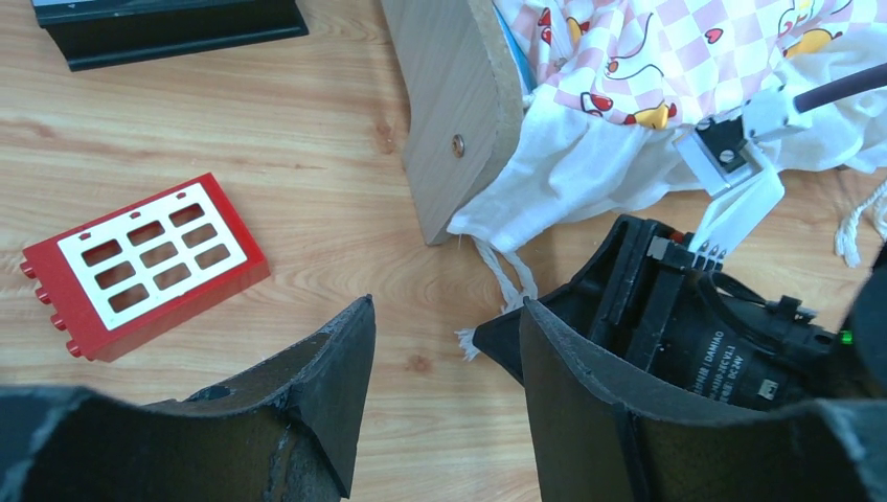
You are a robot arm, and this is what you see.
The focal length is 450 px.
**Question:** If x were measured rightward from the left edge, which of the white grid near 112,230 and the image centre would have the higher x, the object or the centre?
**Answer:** the centre

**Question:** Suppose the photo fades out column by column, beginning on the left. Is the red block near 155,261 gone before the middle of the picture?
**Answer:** yes

